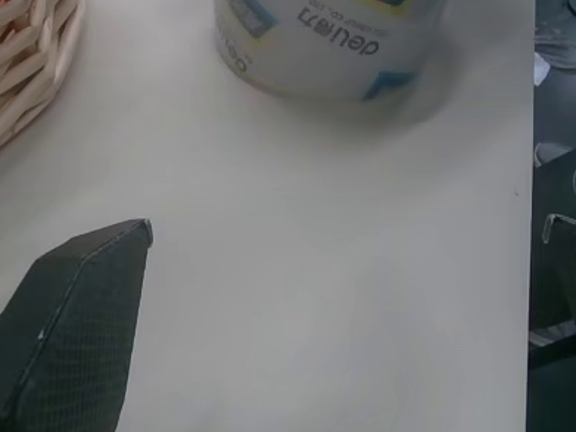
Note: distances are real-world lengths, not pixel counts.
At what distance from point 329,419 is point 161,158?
98 millimetres

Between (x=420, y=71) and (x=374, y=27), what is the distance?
4.4 centimetres

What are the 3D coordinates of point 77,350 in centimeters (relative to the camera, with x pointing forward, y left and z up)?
(6.9, 2.5, -1.6)

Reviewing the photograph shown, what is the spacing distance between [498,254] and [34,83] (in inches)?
5.96

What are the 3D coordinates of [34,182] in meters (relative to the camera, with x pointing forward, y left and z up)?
(0.182, 0.080, 0.011)

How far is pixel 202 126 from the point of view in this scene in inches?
7.97

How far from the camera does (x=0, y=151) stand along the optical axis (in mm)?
188

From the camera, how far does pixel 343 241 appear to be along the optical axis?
17.9 cm

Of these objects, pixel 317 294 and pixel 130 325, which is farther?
pixel 317 294

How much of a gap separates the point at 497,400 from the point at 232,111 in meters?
0.13

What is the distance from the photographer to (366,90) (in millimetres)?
214

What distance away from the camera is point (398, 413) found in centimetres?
14.9

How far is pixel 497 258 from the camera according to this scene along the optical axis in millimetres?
180

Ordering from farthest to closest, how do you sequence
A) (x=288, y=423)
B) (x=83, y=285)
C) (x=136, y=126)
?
(x=136, y=126) → (x=288, y=423) → (x=83, y=285)

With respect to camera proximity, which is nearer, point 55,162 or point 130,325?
point 130,325

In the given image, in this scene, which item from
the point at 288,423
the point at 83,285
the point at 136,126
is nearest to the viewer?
the point at 83,285

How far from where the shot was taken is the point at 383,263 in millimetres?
176

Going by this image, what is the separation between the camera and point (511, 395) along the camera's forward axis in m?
0.15

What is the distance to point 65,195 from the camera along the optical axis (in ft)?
0.59

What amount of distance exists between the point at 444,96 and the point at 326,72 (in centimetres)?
5.0

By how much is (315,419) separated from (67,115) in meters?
0.13

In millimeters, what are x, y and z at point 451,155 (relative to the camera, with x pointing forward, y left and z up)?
(204, -57, 21)
